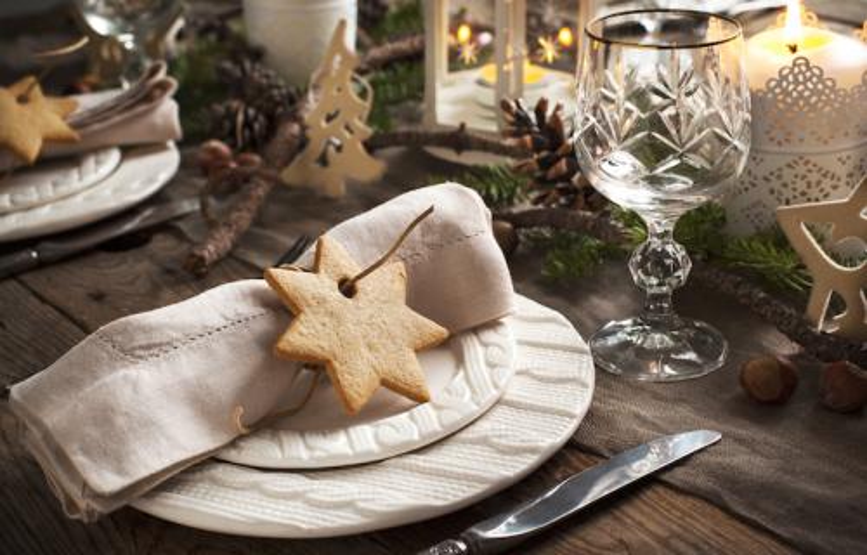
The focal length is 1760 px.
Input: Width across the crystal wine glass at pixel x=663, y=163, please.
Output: 2.9 inches
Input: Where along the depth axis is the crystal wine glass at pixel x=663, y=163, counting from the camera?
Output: 31.3 inches
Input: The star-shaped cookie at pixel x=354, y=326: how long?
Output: 3.2 inches
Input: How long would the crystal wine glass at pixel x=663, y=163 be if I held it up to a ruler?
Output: 6.5 inches
